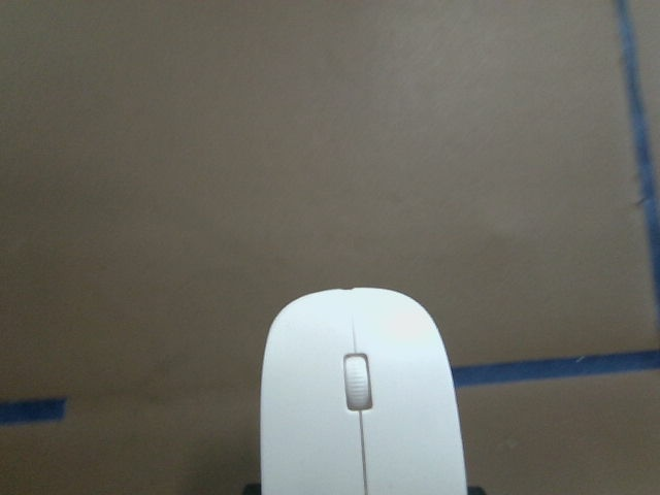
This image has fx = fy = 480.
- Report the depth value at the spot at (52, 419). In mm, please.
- ~221 millimetres
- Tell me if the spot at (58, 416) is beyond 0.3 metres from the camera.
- Nope
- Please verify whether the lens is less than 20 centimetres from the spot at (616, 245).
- Nope
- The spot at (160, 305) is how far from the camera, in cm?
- ~23.5 centimetres
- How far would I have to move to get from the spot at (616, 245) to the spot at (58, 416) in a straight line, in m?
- ~0.295 metres
